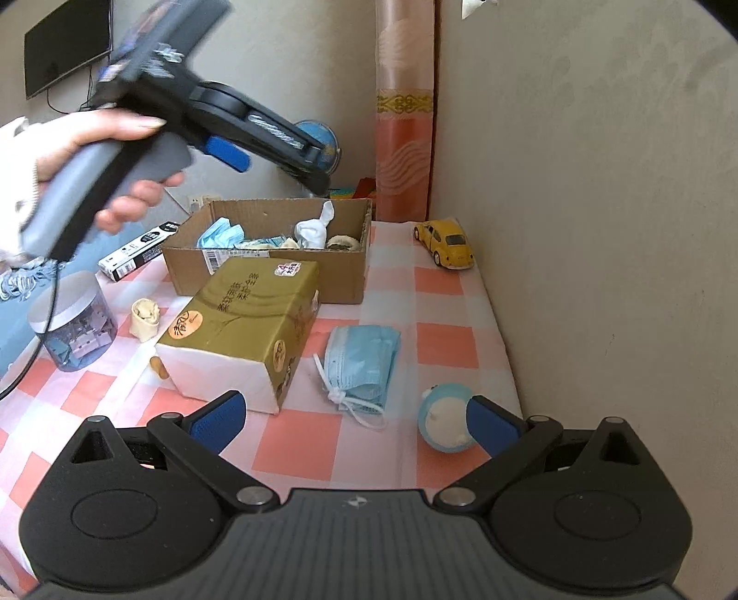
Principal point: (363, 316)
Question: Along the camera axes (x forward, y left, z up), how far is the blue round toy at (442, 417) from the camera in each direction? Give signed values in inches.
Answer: [7.9, -2.0, -2.5]

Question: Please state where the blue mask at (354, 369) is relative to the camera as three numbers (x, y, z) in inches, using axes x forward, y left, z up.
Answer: [9.6, 0.1, -1.5]

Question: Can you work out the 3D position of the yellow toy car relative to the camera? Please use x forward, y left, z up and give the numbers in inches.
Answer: [16.2, -4.2, 3.8]

